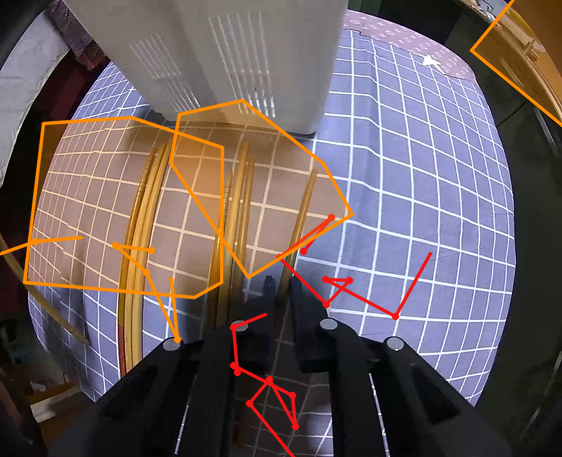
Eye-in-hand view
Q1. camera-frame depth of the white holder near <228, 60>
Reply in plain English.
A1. The estimated depth of the white holder near <228, 60> from the camera is 8.1 cm.

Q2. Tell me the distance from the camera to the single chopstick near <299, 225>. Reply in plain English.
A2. The single chopstick near <299, 225> is at a depth of 13.5 cm.

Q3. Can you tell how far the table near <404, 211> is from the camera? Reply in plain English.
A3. The camera sees the table near <404, 211> at a depth of 13.3 cm.

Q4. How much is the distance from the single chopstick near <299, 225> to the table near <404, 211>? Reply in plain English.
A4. The direct distance between the single chopstick near <299, 225> and the table near <404, 211> works out to 7.6 cm.

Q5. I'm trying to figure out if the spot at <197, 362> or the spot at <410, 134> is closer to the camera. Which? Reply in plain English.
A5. Of the spot at <197, 362> and the spot at <410, 134>, the shallower in depth is the spot at <197, 362>.

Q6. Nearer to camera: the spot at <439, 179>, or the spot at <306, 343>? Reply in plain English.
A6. Of the spot at <439, 179> and the spot at <306, 343>, nearest the camera position is the spot at <306, 343>.

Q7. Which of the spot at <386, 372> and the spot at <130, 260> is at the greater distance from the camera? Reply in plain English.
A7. Of the spot at <386, 372> and the spot at <130, 260>, the one with the larger depth is the spot at <130, 260>.

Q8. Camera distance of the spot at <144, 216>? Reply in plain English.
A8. In this image, the depth of the spot at <144, 216> is roughly 14.0 cm.

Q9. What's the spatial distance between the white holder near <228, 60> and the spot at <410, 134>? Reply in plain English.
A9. Going straight from the white holder near <228, 60> to the spot at <410, 134> covers 14.8 cm.

